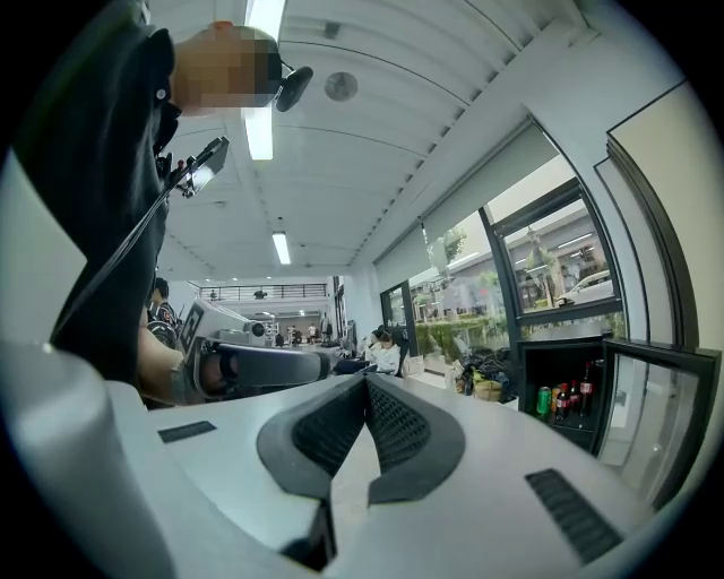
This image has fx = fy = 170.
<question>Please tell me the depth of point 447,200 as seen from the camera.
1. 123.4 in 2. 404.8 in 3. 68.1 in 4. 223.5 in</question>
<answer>3. 68.1 in</answer>
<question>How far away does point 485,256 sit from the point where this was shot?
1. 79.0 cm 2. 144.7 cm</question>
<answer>2. 144.7 cm</answer>
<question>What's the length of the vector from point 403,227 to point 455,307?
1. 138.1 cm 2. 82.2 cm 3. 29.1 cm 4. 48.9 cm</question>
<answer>1. 138.1 cm</answer>
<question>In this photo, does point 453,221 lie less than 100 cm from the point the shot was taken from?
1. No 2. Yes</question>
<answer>1. No</answer>
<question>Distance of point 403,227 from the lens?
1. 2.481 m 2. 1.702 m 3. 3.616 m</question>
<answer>1. 2.481 m</answer>
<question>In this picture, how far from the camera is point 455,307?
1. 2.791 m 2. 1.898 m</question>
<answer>2. 1.898 m</answer>
